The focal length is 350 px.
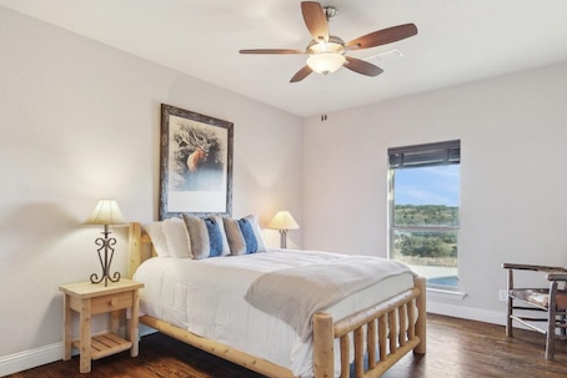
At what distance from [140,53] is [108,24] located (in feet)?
1.64

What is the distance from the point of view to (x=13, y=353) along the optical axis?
2.48 meters

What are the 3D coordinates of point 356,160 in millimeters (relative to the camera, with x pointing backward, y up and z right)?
(-4880, 380, 988)

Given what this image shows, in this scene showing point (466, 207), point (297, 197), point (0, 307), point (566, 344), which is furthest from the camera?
point (297, 197)

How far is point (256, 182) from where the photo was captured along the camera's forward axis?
15.2 feet

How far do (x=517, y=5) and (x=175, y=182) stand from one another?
3167 mm

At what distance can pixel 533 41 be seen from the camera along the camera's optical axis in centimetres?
313

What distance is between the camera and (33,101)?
269 centimetres

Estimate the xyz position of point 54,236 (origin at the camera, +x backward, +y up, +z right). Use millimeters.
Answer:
(-2741, -378, -1811)

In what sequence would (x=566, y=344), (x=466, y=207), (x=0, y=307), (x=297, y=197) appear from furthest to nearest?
(x=297, y=197), (x=466, y=207), (x=566, y=344), (x=0, y=307)

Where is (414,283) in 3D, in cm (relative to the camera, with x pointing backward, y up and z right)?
(-289, -78, 107)

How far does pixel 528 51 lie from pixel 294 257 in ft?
9.20

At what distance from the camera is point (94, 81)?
3060 millimetres

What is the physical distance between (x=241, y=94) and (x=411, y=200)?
250 centimetres

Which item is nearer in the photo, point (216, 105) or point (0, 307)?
point (0, 307)

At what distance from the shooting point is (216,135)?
4.08 m

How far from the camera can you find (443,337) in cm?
331

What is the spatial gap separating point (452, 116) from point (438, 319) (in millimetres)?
2295

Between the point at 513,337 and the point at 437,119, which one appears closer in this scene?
the point at 513,337

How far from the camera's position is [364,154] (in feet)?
15.8

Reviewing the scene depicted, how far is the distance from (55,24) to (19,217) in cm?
153

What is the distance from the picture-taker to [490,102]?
3.92m
